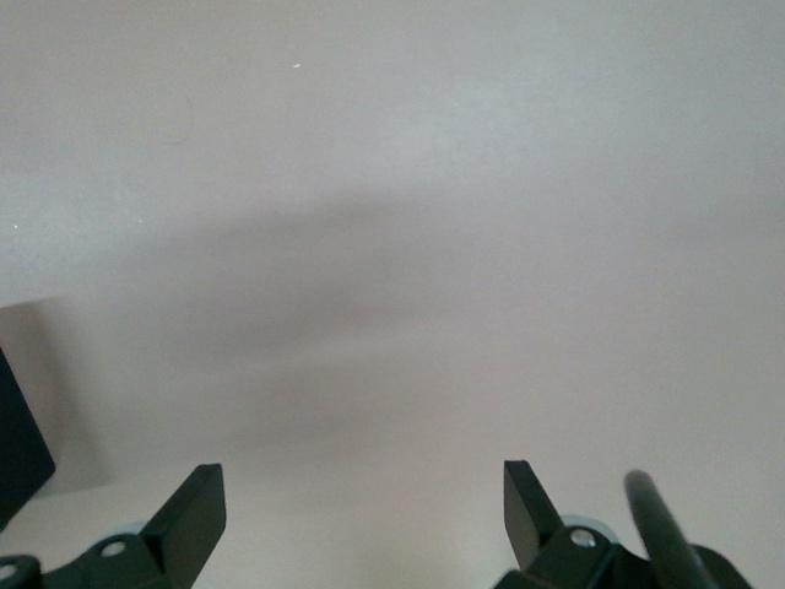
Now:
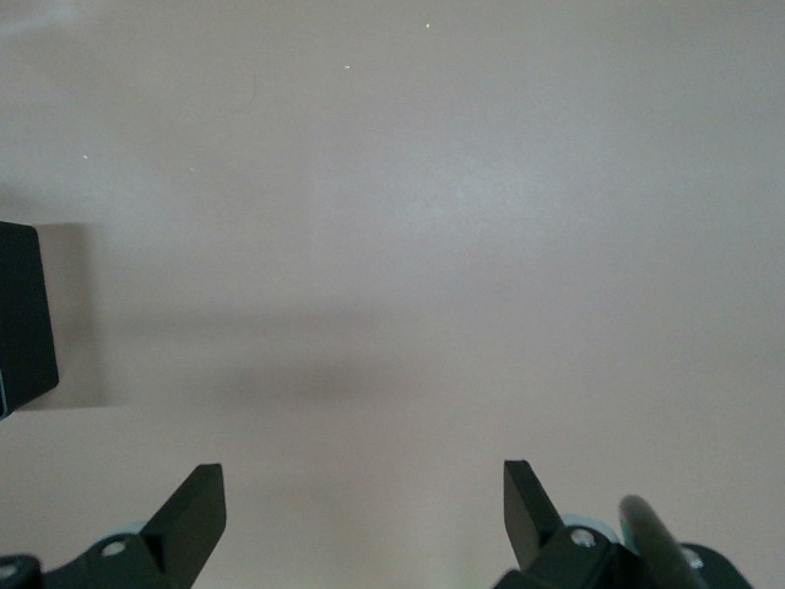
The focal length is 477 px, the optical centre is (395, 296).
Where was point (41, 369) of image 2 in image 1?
[31, 467]
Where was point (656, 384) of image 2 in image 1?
[709, 378]
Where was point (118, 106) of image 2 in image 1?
[35, 161]
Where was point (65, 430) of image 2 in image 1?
[77, 512]
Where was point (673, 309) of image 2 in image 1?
[725, 294]
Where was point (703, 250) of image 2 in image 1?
[758, 220]
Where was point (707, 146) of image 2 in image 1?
[759, 90]
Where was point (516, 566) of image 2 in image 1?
on the gripper
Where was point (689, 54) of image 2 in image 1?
out of view
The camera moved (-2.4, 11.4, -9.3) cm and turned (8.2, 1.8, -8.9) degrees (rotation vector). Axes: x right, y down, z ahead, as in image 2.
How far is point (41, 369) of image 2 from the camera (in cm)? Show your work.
Same point in image 1: (31, 467)
Lens distortion: small
Without the rotation = (31, 467) rotated by (-8.2, -1.8, 8.9) degrees = (-45, 488)
Parallax in y = 488 − 369 = 119 px
Pixels from centre = 488 − 296 = 192 px
Depth = (focal length × move down − pixels from centre × move ahead) ÷ parallax = (477 × 11.4 − 192 × (-9.3)) ÷ 119 = (5437.8 − (-1785.6)) ÷ 119 = 7223.4 ÷ 119 = 60.7 cm
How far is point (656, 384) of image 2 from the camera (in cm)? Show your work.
Same point in image 1: (709, 378)
Lens distortion: small
Without the rotation = (709, 378) rotated by (-8.2, -1.8, 8.9) degrees = (679, 496)
Parallax in y = 496 − 384 = 112 px
Pixels from centre = 496 − 296 = 200 px
Depth = (focal length × move down − pixels from centre × move ahead) ÷ parallax = (477 × 11.4 − 200 × (-9.3)) ÷ 112 = (5437.8 − (-1860)) ÷ 112 = 7297.8 ÷ 112 = 65.2 cm
